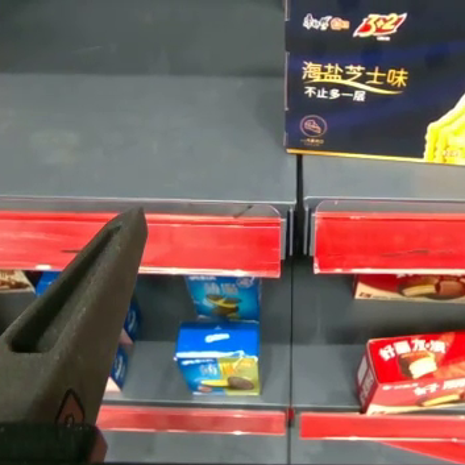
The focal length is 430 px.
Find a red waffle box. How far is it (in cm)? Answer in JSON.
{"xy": [424, 370], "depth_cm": 50.5}
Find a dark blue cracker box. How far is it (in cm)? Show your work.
Position in the image: (216, 351)
Endpoints: (175, 358), (257, 358)
Apparent size = 257 - 175 = 82 px
Actual size ≈ 9.5 cm
Depth = focal length · actual size / apparent size = 430 · 9.5 / 82 = 49.8 cm
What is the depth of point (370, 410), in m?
0.56
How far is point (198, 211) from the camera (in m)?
0.27
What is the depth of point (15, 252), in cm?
27.2
